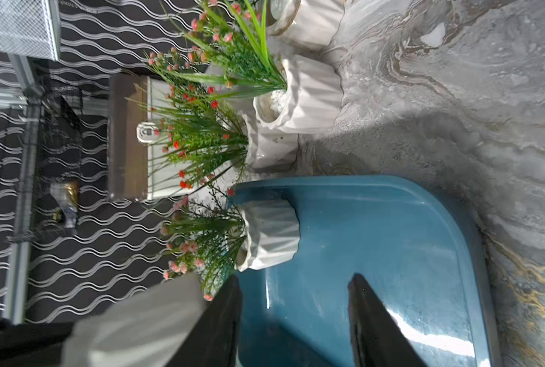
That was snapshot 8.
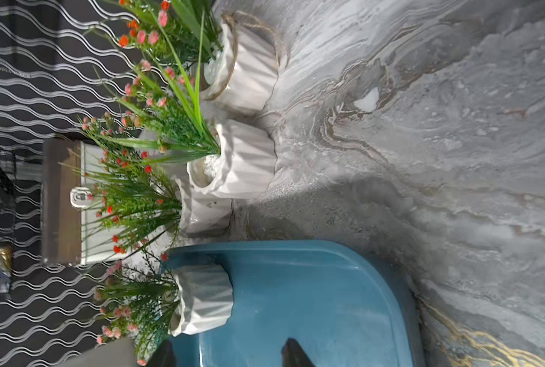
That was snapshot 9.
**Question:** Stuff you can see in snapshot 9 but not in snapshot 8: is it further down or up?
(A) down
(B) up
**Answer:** B

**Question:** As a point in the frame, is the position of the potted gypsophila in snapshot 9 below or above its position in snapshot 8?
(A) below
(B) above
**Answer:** A

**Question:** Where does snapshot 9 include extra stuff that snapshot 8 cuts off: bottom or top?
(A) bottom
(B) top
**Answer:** B

